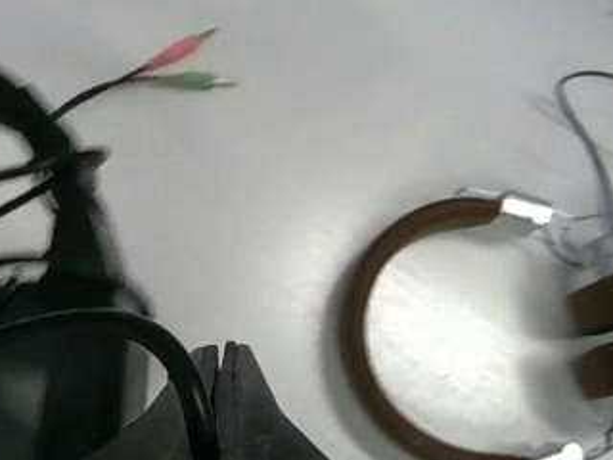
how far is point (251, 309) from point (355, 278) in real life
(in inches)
2.4 inches
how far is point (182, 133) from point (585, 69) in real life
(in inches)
10.2 inches
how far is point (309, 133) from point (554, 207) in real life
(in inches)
6.1 inches
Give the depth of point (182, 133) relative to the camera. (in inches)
17.2 inches
